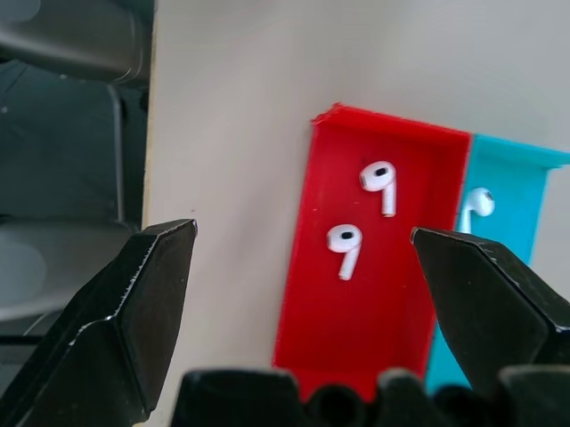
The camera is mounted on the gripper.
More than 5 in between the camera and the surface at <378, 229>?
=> yes
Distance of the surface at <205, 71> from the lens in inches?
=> 7.2 in
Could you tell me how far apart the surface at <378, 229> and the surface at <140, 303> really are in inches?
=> 6.4 in
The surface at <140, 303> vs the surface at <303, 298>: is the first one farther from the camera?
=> no
